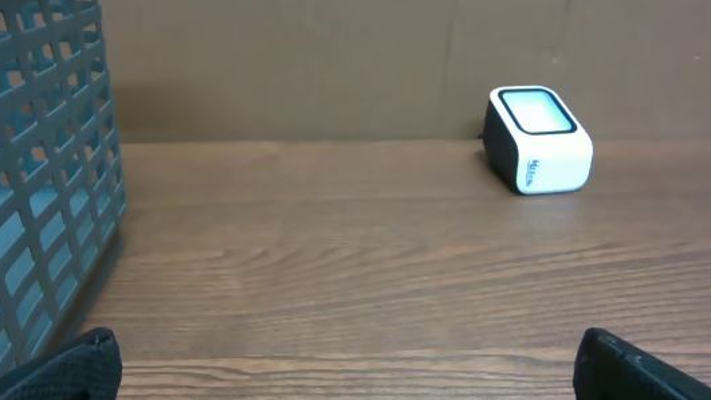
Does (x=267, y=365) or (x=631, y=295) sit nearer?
(x=267, y=365)

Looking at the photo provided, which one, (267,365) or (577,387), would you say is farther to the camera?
(267,365)

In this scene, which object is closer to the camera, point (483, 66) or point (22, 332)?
point (22, 332)

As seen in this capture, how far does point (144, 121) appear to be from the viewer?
1.938 ft

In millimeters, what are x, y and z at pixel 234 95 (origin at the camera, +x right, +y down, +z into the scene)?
(-164, -140, 582)

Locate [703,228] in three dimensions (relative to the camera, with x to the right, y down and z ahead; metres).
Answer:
(0.350, 0.029, 0.446)

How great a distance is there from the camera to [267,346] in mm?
303

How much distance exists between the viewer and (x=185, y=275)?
0.36 meters

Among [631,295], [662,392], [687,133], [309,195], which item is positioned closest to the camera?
[662,392]

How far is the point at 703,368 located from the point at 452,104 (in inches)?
15.95

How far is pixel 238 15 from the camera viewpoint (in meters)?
0.53

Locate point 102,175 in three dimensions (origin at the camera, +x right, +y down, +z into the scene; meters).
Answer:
(-0.192, -0.019, 0.322)

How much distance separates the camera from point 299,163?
0.55 meters

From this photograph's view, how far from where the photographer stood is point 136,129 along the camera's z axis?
0.59 m

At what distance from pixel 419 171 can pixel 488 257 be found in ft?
0.56

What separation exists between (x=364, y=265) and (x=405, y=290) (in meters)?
0.05

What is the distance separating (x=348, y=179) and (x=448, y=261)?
0.18 m

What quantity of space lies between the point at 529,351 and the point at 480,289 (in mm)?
65

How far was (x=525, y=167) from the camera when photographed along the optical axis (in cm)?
47.3

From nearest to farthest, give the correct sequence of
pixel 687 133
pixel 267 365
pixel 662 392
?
1. pixel 662 392
2. pixel 267 365
3. pixel 687 133

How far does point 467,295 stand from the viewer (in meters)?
0.35

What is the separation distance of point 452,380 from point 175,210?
321 millimetres

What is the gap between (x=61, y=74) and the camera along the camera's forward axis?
253 millimetres
